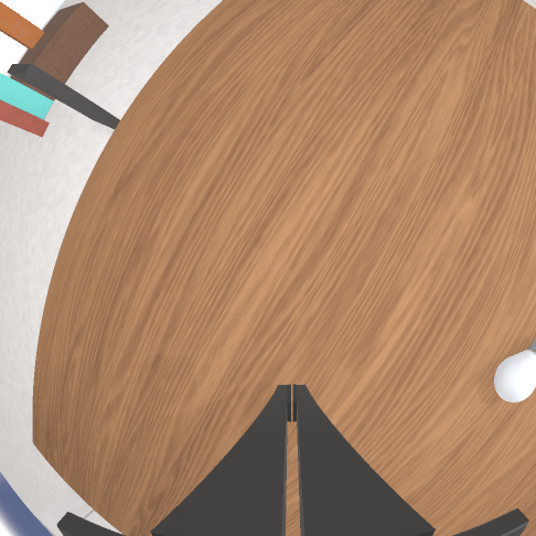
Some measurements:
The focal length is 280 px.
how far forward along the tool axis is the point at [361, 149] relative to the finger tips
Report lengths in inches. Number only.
1.9
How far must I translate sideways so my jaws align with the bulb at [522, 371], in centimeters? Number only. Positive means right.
+15.3
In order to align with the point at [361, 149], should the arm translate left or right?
right
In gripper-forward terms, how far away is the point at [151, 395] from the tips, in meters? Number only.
0.070
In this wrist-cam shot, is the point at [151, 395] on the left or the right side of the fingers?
left
